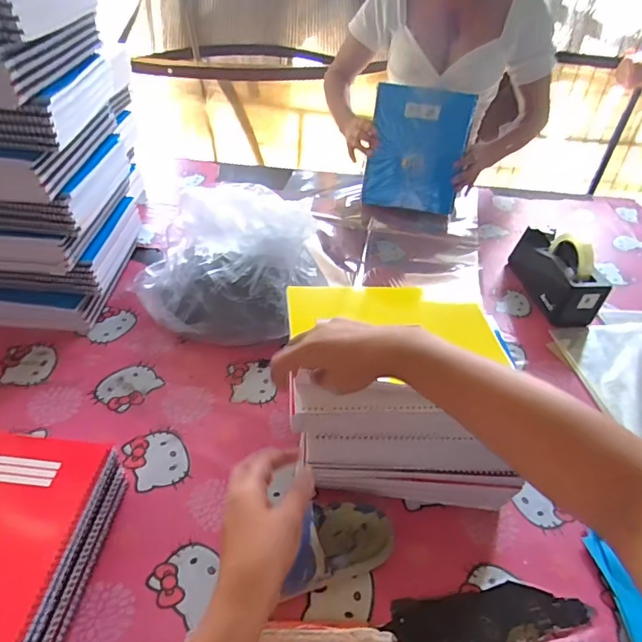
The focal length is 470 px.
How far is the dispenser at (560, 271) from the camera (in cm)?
87.5
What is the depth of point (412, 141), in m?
1.042
